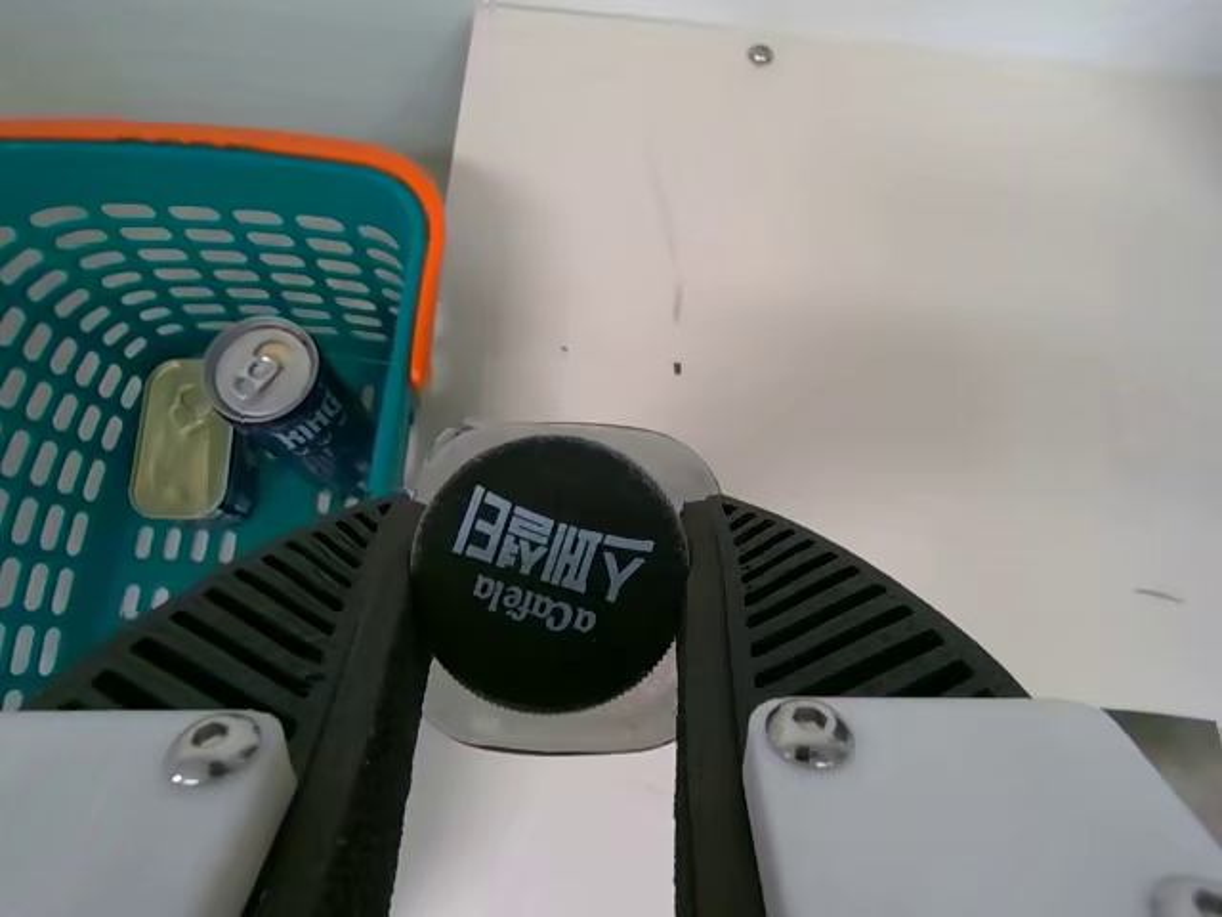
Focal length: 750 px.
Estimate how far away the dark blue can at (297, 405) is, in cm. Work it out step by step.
True size ≈ 5.0 cm
Edges: (260, 443), (333, 370)
Size in the image = √((333 - 260)² + (443 - 370)²) = 103 px
Distance = focal length · true size / size in the image = 750 · 5.0 / 103 = 36.4 cm
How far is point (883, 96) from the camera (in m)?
0.442
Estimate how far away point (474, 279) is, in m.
0.391
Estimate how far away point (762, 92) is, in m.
0.438
